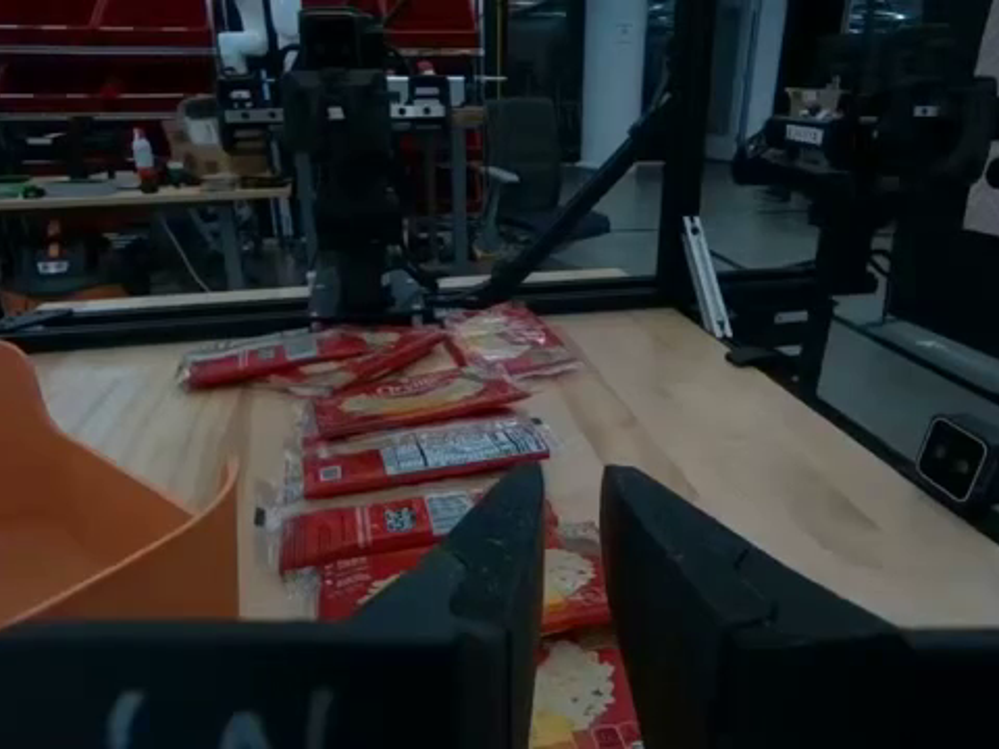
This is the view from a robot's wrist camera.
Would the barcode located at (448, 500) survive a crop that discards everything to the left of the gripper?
no
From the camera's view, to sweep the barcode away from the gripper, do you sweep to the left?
yes
